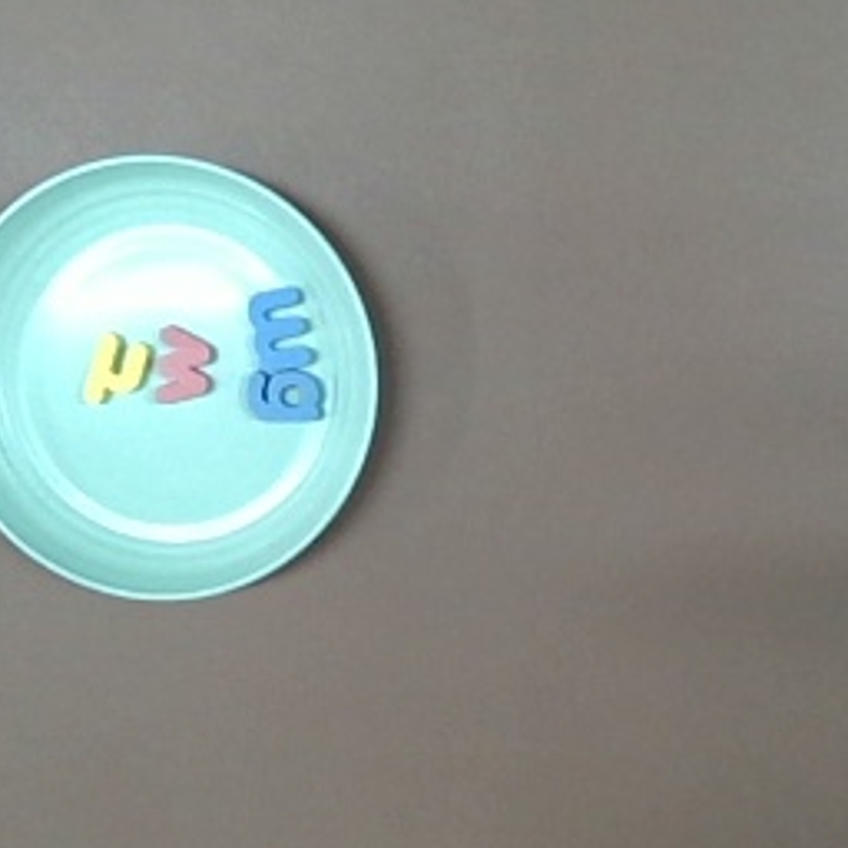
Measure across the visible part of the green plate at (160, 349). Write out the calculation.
Physical size ≈ 19.9 cm
Edges: (157, 157), (157, 597)
Size in pixels = 597 − 157 = 440 px
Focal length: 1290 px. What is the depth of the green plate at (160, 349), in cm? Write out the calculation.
Distance = focal length × physical size / size in pixels = 1290 × 19.9 / 440 = 58.3 cm
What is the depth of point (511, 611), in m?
0.610
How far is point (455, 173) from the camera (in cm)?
58.4
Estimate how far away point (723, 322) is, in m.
0.589
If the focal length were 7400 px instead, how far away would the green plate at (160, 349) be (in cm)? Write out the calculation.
Distance = focal length × physical size / size in pixels = 7400 × 19.9 / 440 = 334.7 cm
